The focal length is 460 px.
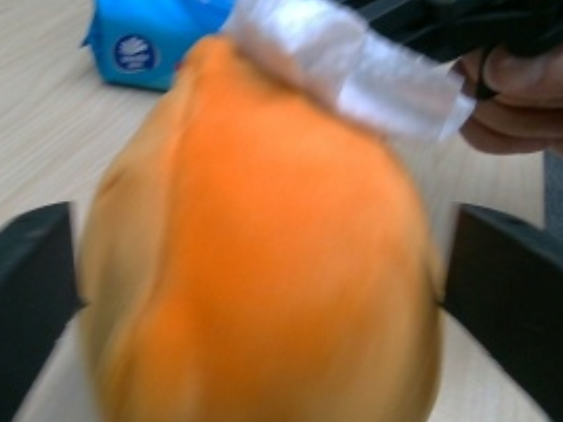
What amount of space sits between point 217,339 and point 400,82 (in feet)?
0.243

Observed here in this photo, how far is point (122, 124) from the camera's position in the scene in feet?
1.004

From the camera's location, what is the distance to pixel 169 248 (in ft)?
0.277

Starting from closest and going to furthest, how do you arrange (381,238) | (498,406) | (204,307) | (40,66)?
(204,307), (381,238), (498,406), (40,66)

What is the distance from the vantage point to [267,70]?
114mm

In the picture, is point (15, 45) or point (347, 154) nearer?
point (347, 154)

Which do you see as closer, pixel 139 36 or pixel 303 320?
pixel 303 320

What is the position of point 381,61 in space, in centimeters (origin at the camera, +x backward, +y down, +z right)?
(-11.0, -3.5, 2.3)

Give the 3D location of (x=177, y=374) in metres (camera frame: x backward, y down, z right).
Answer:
(-0.077, 0.028, -0.018)

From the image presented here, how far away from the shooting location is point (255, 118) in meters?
0.106

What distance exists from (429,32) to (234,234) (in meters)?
0.084

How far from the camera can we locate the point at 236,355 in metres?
0.087

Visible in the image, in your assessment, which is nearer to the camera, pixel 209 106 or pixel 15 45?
pixel 209 106

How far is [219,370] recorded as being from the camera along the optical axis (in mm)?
79

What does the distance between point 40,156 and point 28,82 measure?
0.305ft

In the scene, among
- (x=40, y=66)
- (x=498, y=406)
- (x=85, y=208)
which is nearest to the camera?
(x=498, y=406)

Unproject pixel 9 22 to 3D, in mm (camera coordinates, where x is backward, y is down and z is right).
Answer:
(-391, -177, -254)

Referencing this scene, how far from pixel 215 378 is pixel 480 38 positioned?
4.66 inches

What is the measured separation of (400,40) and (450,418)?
155mm

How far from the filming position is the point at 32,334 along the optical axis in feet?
0.232

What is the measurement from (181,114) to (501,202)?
26.4 cm

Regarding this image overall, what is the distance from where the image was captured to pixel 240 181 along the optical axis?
97 mm

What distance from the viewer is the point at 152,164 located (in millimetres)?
87
